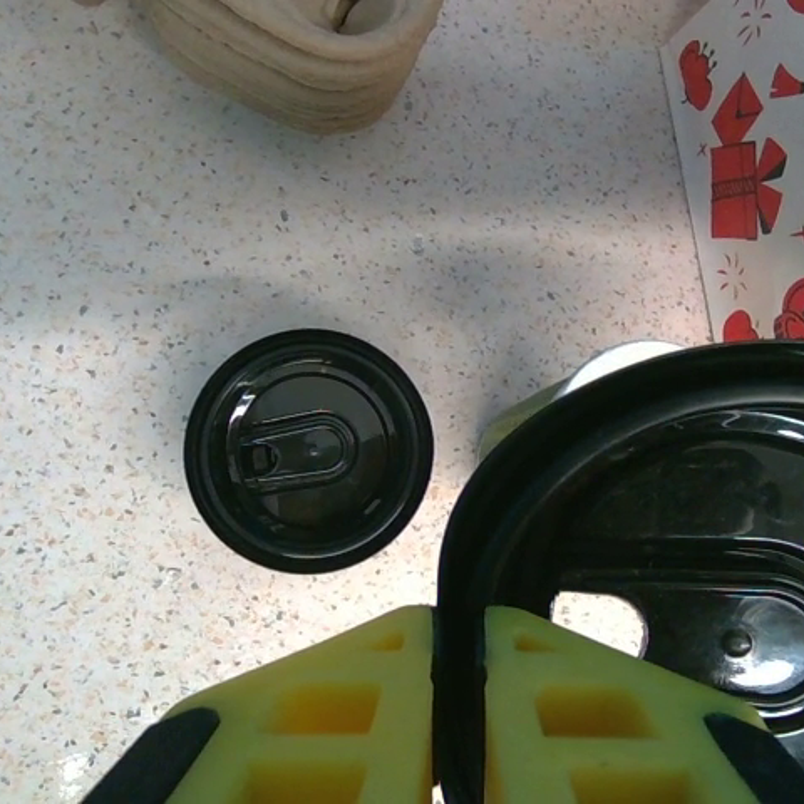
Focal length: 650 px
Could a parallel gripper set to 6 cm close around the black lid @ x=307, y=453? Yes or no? no
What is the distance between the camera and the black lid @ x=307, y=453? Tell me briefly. In this image, the depth of the black lid @ x=307, y=453 is roughly 25.3 cm.
